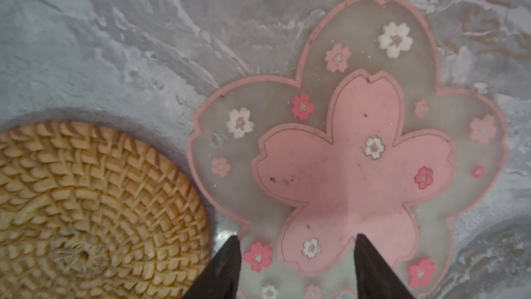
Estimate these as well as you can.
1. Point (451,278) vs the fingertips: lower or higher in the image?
Point (451,278) is lower in the image.
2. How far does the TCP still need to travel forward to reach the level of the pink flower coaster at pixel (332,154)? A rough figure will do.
Estimated 2 cm.
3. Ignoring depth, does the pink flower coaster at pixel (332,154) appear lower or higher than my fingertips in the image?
The pink flower coaster at pixel (332,154) is higher in the image.
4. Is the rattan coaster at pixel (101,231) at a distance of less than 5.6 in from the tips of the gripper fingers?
Yes
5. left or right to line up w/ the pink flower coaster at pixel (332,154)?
Right.
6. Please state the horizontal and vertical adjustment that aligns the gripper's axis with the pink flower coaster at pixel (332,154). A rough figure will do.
It's 2 cm right and 3 cm up.
